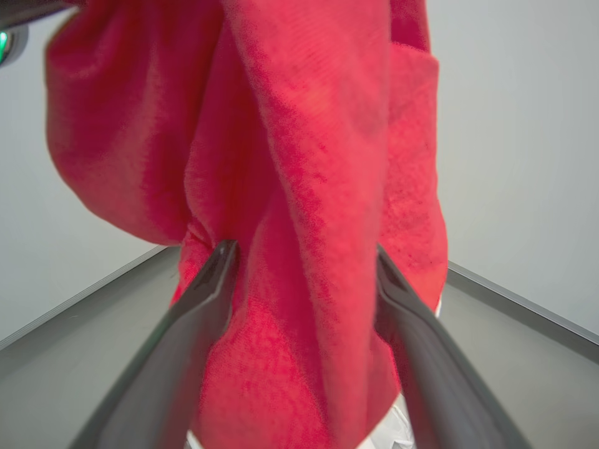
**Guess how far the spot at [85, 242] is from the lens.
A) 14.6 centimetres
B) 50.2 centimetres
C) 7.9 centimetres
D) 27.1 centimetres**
B

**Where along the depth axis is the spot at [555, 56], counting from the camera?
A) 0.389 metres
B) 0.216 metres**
A

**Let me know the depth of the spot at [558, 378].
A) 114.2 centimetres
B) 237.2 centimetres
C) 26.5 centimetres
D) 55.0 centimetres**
D

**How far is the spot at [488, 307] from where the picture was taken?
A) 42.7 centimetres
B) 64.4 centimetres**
B

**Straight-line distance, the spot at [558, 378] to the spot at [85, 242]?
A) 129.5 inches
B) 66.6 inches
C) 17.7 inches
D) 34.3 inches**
D

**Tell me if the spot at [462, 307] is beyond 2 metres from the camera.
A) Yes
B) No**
B

